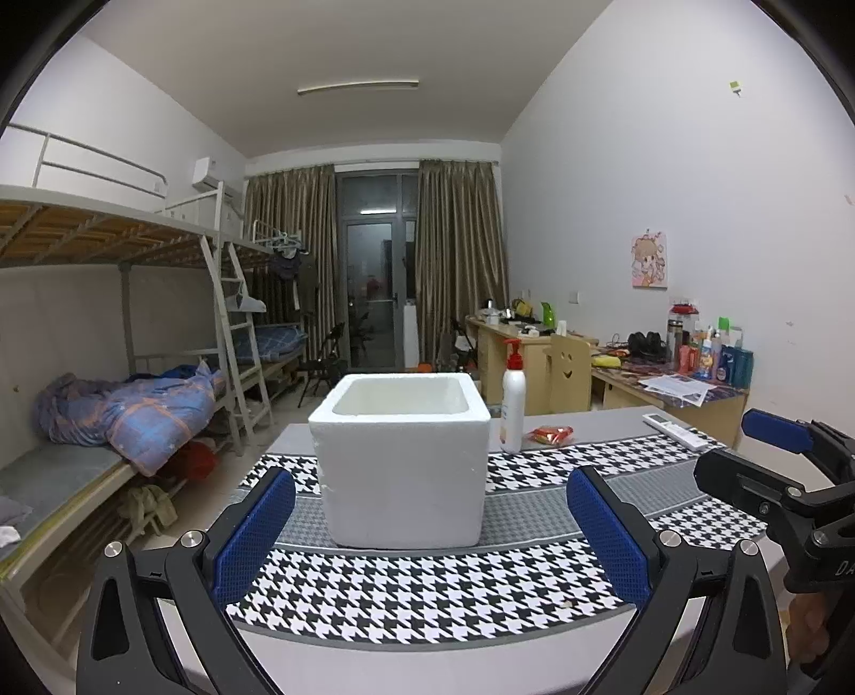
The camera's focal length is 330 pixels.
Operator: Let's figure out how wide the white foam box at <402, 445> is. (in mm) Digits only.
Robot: 165
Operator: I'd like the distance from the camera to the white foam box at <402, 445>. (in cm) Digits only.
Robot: 30.0
